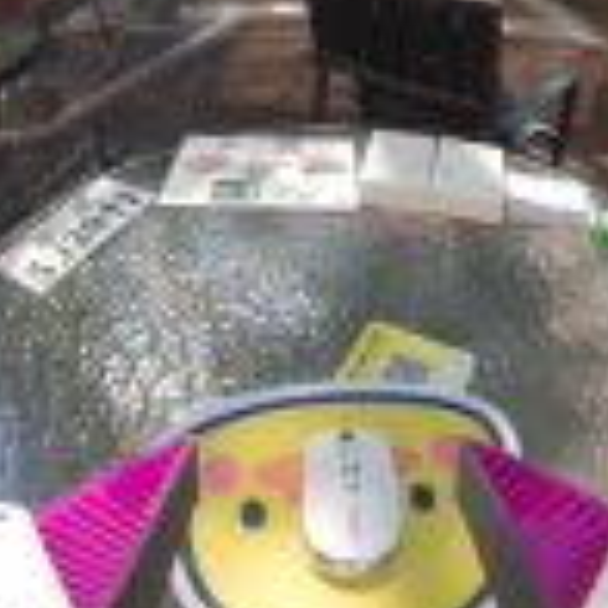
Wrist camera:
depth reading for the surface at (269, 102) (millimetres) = 2393
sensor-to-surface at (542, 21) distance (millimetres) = 2254
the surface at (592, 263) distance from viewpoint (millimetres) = 482
